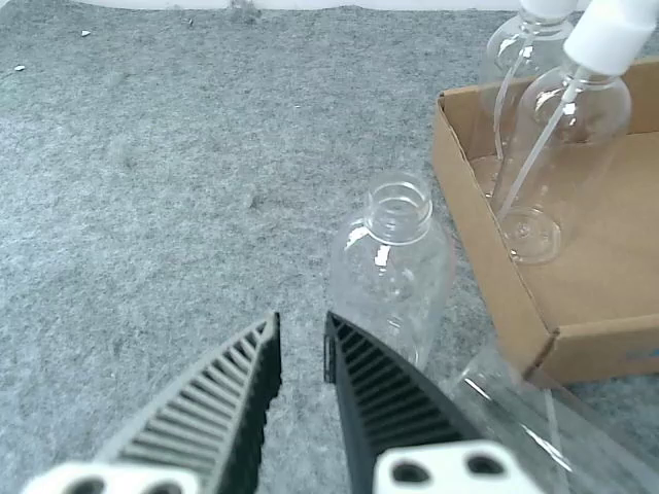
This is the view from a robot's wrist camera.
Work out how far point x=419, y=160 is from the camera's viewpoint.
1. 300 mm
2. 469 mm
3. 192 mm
1
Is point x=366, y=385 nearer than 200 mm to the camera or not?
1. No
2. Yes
2
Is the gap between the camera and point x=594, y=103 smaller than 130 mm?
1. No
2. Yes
1
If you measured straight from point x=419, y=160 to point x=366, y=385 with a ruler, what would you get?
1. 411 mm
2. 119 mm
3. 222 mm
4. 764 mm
3
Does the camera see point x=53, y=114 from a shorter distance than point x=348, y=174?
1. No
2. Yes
1
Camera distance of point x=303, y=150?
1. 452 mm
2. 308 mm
2
